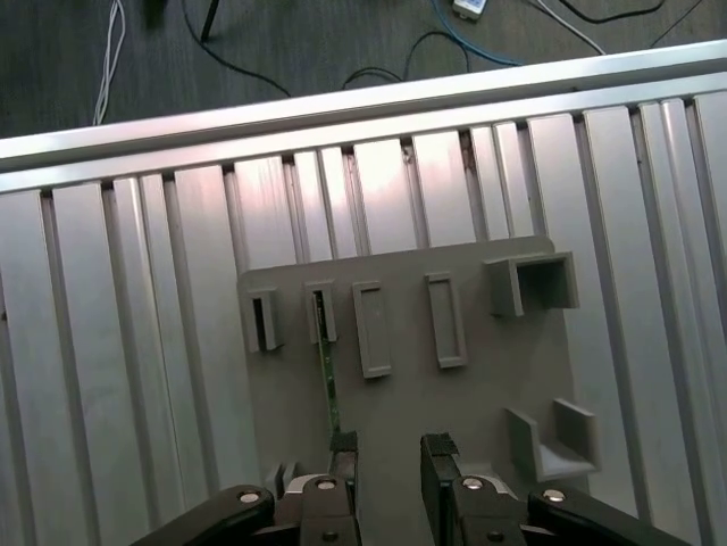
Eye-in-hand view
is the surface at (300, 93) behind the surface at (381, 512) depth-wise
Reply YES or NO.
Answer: YES.
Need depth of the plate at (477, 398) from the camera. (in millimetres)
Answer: Approx. 288 mm.
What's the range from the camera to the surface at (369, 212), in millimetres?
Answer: Approx. 298 mm.
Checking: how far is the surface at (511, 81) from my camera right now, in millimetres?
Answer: Approx. 301 mm.
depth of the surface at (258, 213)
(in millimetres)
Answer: Approx. 296 mm.
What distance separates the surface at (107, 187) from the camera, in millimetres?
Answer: Approx. 300 mm.
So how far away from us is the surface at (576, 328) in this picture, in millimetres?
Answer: Approx. 299 mm.
